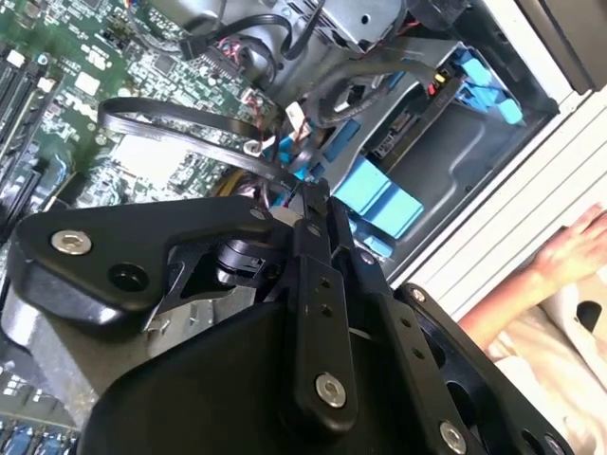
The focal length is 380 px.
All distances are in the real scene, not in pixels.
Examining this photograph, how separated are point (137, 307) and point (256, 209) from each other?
54mm

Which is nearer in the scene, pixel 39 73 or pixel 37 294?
pixel 37 294

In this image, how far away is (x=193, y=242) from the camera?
90 millimetres

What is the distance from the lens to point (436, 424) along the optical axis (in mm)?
65

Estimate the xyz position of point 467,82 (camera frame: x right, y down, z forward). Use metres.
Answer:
(0.097, -0.085, 0.220)

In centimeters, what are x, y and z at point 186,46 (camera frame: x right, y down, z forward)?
(-7.9, -12.2, 25.4)

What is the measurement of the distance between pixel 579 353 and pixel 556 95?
28.12 inches

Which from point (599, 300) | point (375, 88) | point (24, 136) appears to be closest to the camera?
point (375, 88)

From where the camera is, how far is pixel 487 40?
194mm

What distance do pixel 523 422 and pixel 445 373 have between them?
2.2 cm

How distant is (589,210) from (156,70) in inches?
26.21

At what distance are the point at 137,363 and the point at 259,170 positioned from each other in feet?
0.340

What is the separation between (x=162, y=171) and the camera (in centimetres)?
30.9

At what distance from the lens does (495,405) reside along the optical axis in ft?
0.274

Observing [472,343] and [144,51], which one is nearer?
[472,343]

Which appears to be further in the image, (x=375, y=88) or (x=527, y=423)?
(x=375, y=88)

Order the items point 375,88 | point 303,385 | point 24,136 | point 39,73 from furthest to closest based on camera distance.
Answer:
point 24,136, point 39,73, point 375,88, point 303,385

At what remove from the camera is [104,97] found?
0.280 metres

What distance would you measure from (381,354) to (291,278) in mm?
28

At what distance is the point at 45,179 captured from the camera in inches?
11.53

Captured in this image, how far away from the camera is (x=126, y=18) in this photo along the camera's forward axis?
260 millimetres

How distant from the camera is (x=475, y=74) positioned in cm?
18.5

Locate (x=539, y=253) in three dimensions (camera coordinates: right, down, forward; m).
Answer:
(0.413, 0.047, 0.649)
